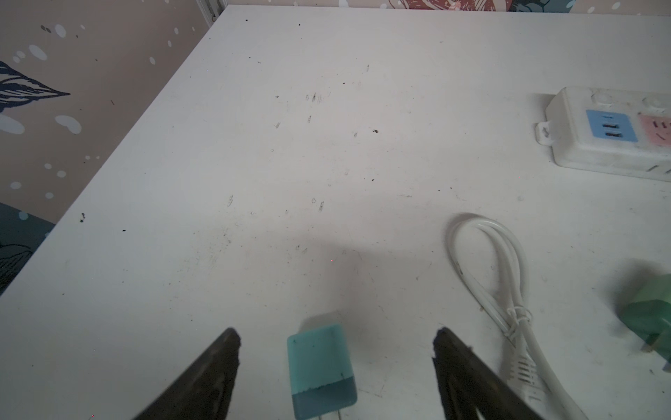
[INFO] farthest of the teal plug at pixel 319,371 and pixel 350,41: pixel 350,41
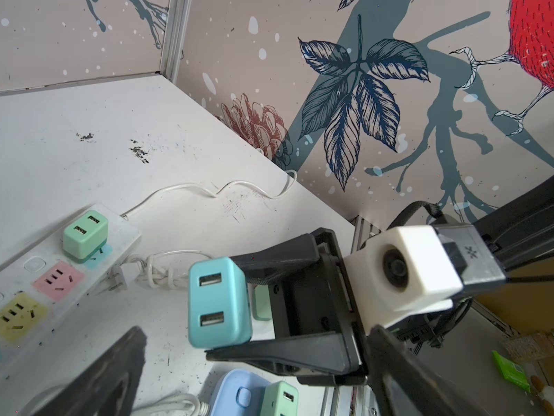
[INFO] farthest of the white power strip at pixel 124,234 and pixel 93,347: white power strip at pixel 124,234
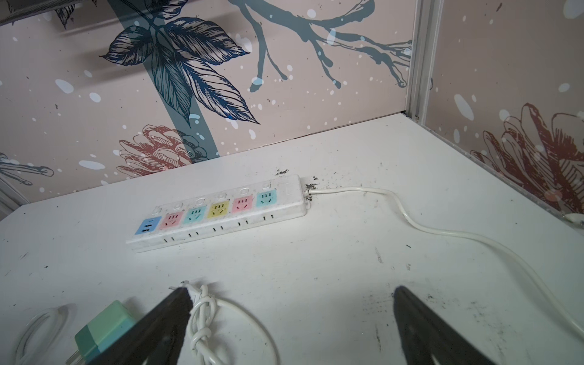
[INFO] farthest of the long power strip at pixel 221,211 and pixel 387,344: long power strip at pixel 221,211
